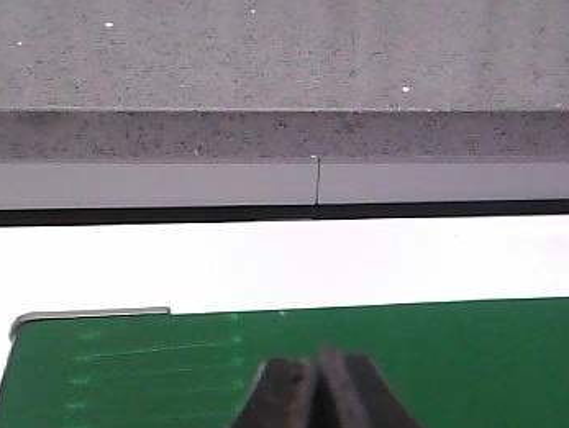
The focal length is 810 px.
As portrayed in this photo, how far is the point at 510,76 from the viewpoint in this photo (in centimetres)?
62.1

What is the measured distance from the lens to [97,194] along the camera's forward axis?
23.80 inches

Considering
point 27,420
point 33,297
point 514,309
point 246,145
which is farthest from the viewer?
point 246,145

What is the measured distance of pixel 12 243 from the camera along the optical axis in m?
0.59

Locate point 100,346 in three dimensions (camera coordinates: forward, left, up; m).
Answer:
(0.404, 0.091, -0.066)

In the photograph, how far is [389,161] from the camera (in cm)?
60.0

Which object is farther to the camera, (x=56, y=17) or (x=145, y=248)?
(x=56, y=17)

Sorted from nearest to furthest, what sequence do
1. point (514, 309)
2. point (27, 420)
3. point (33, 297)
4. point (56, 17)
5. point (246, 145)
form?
point (27, 420) → point (514, 309) → point (33, 297) → point (246, 145) → point (56, 17)

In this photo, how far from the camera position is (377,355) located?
0.40 m

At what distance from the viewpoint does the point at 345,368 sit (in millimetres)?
106

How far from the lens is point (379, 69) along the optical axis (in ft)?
2.05

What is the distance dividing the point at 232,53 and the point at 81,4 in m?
0.17

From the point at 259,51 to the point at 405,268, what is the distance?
21.2 centimetres

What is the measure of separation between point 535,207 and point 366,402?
57.4cm

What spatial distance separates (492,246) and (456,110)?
106mm

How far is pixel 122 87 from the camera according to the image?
0.59m

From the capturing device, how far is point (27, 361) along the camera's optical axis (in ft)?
1.29

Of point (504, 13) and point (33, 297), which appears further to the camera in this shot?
point (504, 13)

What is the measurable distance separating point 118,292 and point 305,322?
17.3cm

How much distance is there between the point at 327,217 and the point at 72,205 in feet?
0.63

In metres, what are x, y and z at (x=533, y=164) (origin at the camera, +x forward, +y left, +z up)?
(0.605, -0.188, 0.037)

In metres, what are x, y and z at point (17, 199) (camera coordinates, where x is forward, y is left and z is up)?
(0.602, 0.196, 0.011)
